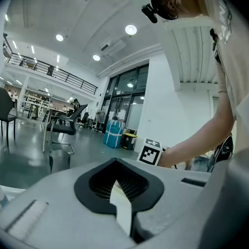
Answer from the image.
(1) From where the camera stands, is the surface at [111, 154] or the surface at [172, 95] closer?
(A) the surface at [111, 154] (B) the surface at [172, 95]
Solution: (A) the surface at [111, 154]
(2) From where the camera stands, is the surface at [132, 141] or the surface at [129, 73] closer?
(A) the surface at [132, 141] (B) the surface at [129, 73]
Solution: (A) the surface at [132, 141]
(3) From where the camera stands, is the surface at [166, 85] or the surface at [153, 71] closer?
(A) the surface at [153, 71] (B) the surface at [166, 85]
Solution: (B) the surface at [166, 85]
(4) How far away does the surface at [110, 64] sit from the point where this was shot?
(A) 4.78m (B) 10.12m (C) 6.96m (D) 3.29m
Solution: (A) 4.78m
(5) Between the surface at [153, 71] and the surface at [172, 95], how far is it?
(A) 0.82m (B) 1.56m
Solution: (B) 1.56m
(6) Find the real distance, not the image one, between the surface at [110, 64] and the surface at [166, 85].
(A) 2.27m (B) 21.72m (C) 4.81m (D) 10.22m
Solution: (C) 4.81m
